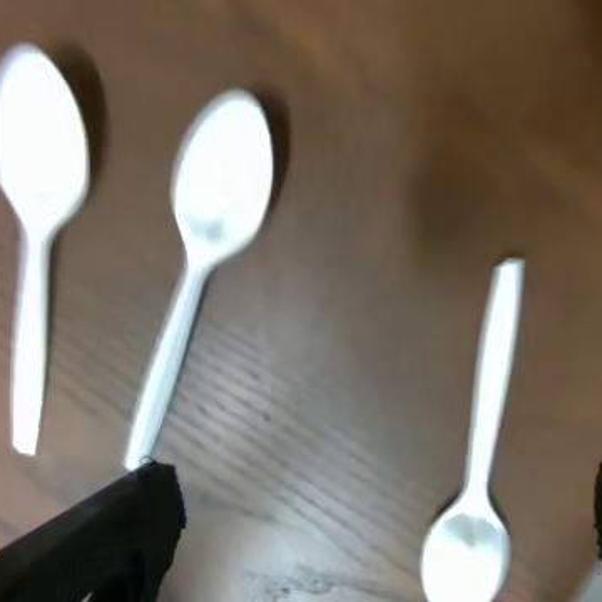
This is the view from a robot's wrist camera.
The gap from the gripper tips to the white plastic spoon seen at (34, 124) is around twenty-one centimetres.
